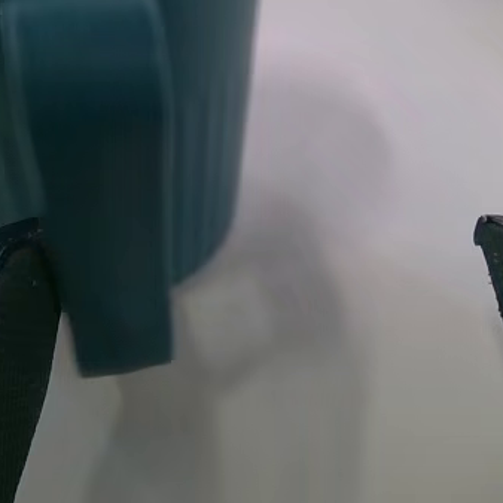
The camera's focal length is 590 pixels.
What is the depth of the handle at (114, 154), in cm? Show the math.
True size ≈ 1.6 cm
Opposite edges: (40, 165), (169, 147)
Size in pixels = √((169 - 40)² + (165 - 147)²) = 130 px
Distance = focal length · true size / size in pixels = 590 · 1.6 / 130 = 7.3 cm
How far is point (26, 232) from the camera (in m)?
0.078
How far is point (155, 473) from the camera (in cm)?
9.8
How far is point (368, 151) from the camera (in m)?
0.163
